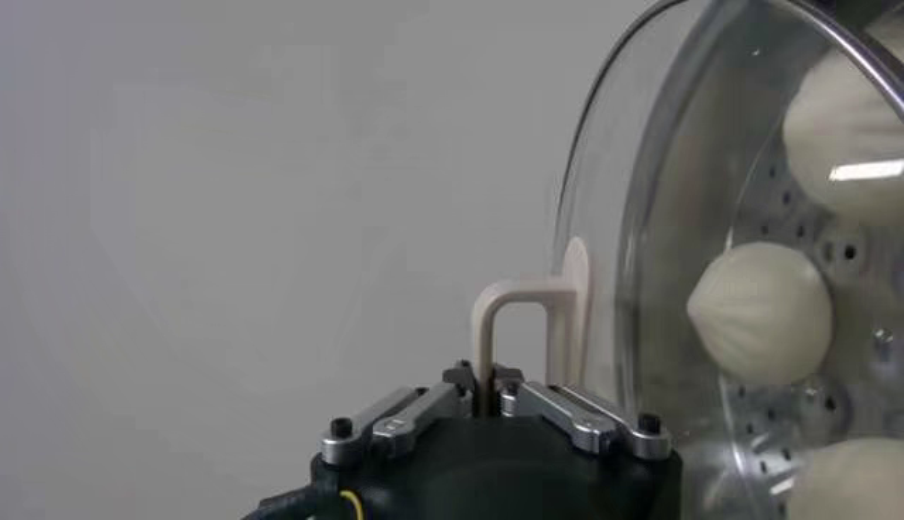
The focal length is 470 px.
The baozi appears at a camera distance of 23 cm.
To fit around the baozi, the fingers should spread 7 cm.
